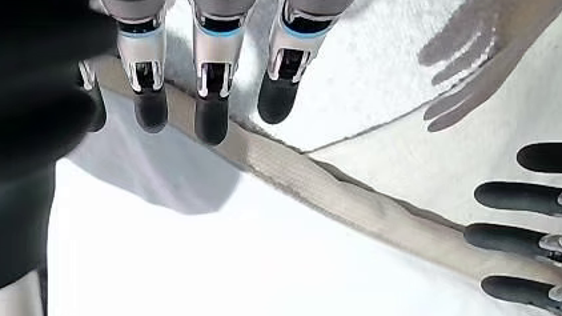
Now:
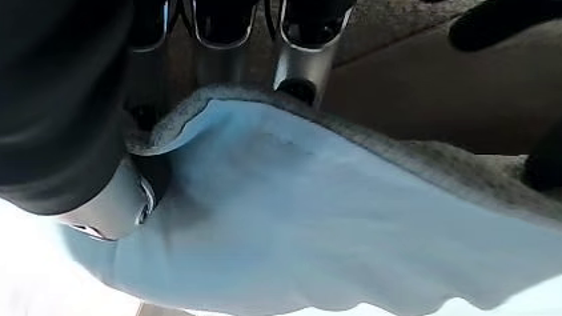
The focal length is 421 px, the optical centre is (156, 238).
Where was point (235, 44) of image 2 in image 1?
moved
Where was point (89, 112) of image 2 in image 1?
on the gripper
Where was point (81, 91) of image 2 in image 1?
on the gripper
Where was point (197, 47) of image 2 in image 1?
moved
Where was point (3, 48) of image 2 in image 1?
on the gripper
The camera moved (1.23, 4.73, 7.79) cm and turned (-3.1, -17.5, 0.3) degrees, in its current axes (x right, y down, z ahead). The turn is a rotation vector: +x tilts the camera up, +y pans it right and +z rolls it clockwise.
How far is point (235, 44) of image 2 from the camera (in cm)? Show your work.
Same point in image 1: it moved, so can't triangulate
Estimated depth ≈ 11.1 cm
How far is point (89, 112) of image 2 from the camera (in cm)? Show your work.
Same point in image 1: it moves with the camera, so can't triangulate
Estimated depth ≈ 6.8 cm
